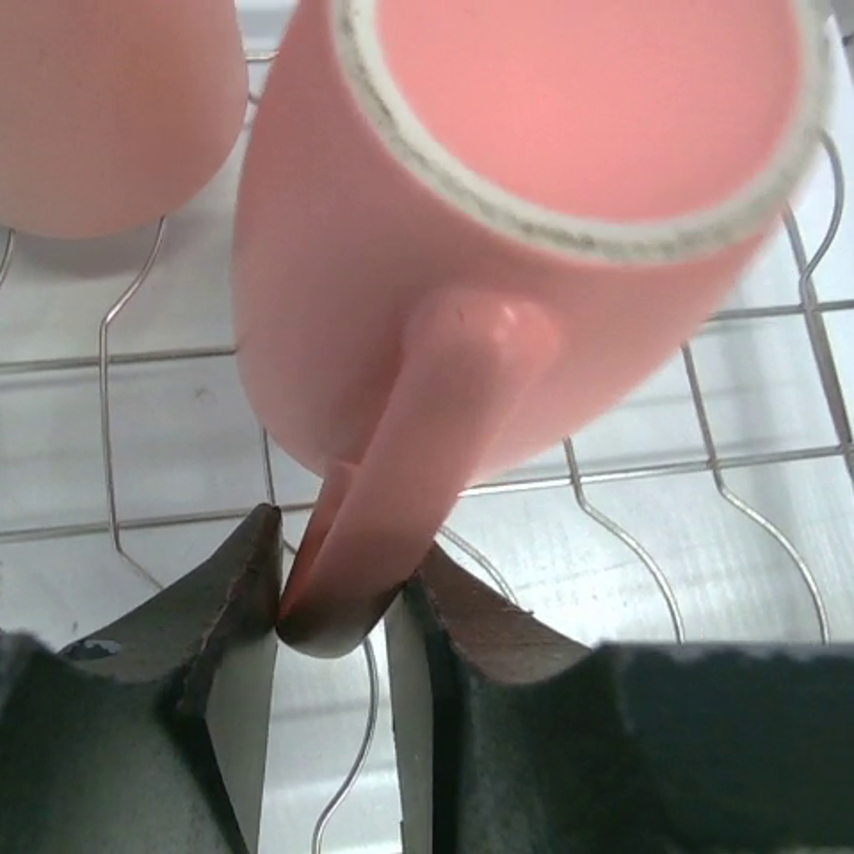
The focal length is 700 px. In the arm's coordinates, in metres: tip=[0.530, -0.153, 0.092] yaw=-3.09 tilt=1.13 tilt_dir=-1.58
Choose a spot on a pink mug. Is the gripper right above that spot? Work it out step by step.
Pink mug: at (504, 196)
Where the gripper would land: (337, 518)
Gap right in the picture ≈ 0.005 m
Gap up in the picture ≈ 0.019 m
Picture right, in the arm's axes = (cos(yaw), sin(yaw)) = (cos(-3.09), sin(-3.09)) = (-0.999, -0.052)
Picture up, in the arm's axes = (-sin(yaw), cos(yaw)) = (0.052, -0.999)
Move = gap right × picture right + gap up × picture up = 0.005 × (-0.999, -0.052) + 0.019 × (0.052, -0.999) = (-0.004, -0.019) m
New position = tip + move = (0.530, -0.153) + (-0.004, -0.019) = (0.526, -0.172) m
Length of the move = √((-0.004)² + (-0.019)²) = 0.019 m
Lined up (within 0.02 m)? 0.019 < 0.02, so yes
